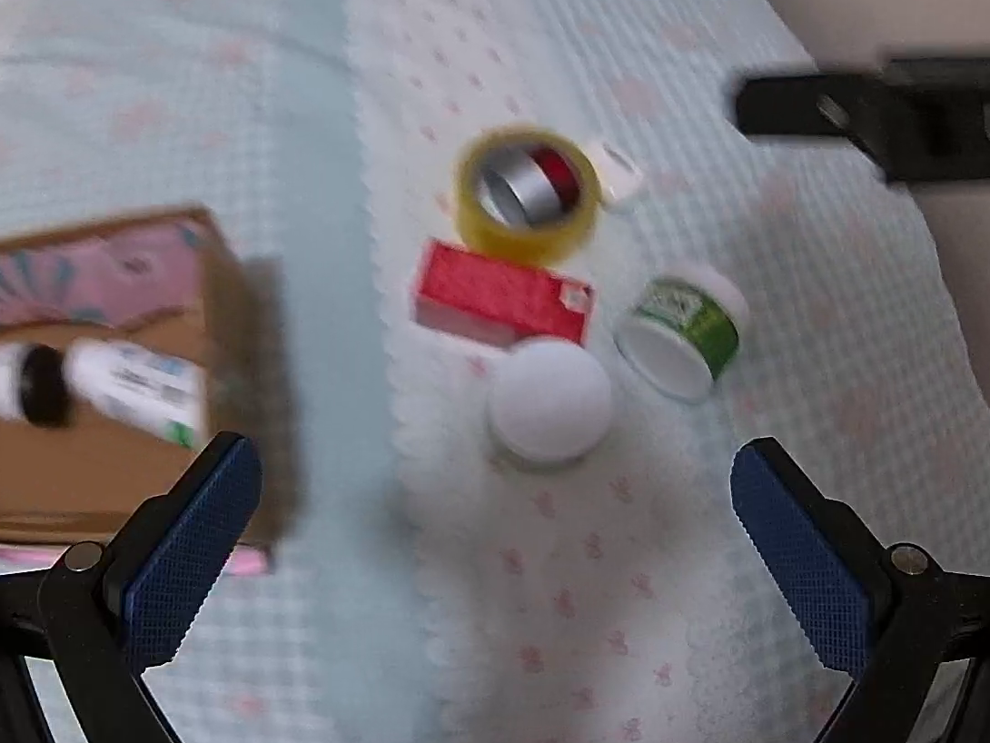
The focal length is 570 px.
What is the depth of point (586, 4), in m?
0.563
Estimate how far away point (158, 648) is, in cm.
6.4
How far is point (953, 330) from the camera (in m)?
0.418
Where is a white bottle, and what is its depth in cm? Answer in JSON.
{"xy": [137, 386], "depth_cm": 26.8}
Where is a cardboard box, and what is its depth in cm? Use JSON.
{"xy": [77, 480], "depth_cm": 27.6}
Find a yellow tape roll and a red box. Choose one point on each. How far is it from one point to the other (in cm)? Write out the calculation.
Yellow tape roll: pixel (531, 247), depth ≈ 37.0 cm
Red box: pixel (476, 296), depth ≈ 34.0 cm
Difference across the image ≈ 4.7 cm
Depth difference = 37.0 − 34.0 = 3.0 cm
Straight-line distance = √(difference across the image² + depth difference²) = √(4.7² + 3.0²) = 5.6 cm
